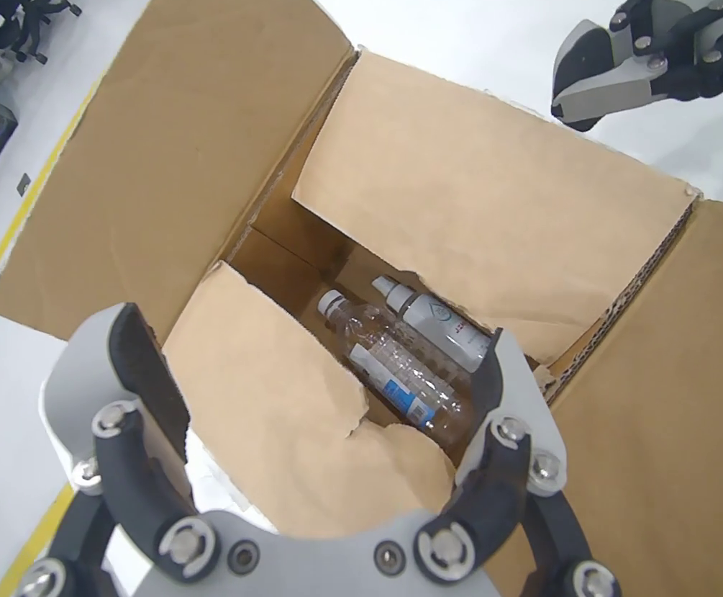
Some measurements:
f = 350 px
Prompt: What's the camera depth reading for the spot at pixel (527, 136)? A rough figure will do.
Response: Roughly 22cm

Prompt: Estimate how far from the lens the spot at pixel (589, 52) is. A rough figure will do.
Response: Roughly 22cm

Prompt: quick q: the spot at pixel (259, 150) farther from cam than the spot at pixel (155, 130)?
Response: Yep

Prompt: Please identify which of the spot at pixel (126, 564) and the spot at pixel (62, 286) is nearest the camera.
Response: The spot at pixel (62, 286)

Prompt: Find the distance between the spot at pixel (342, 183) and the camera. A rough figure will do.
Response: Roughly 27cm

